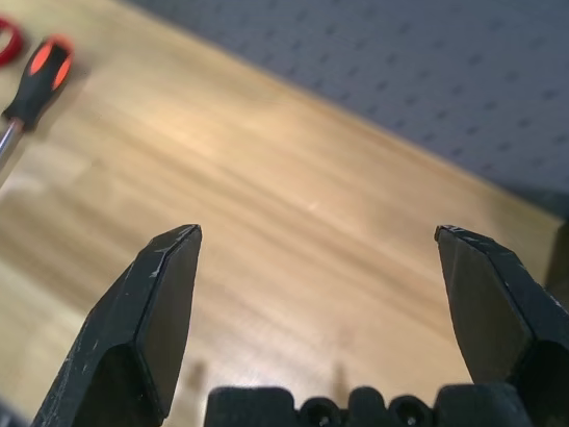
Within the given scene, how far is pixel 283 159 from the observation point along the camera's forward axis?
30.3cm

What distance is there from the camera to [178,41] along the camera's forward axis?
362mm

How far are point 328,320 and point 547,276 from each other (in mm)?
151

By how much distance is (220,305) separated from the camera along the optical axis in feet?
0.79

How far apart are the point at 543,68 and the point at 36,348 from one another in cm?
32.3

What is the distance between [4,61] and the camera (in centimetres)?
33.0

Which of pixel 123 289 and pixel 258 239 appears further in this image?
pixel 258 239

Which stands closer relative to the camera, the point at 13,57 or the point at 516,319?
the point at 516,319

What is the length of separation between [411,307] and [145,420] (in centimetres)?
19.5

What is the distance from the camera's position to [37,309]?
230 mm

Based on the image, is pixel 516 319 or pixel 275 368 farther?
pixel 275 368

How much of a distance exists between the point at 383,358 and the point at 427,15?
20.5 centimetres

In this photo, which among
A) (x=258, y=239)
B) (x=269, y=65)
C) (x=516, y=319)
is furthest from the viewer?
(x=269, y=65)

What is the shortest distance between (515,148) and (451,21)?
3.85 inches

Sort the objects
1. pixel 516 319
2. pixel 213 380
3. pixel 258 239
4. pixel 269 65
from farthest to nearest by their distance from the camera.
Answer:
1. pixel 269 65
2. pixel 258 239
3. pixel 213 380
4. pixel 516 319

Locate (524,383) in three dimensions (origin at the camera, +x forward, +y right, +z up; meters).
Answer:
(0.080, 0.048, -0.034)

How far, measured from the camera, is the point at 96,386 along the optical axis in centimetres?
7.3

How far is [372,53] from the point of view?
0.919 feet

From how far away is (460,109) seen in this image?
0.28 metres

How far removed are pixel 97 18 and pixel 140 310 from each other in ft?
1.23

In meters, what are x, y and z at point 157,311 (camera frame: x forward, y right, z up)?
(0.092, -0.028, -0.022)

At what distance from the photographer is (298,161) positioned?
0.30 m

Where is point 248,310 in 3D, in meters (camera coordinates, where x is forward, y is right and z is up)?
(0.241, -0.021, -0.057)
